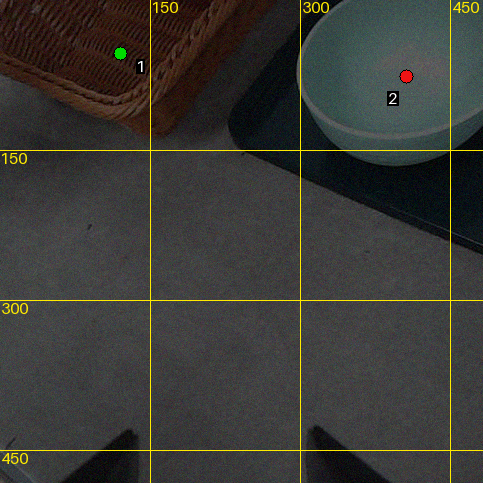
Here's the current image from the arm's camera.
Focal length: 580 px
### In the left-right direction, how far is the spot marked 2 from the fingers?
12.1 cm to the right

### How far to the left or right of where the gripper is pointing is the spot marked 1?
8.1 cm to the left

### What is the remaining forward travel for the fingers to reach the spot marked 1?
41.6 cm

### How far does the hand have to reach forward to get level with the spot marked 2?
30.6 cm

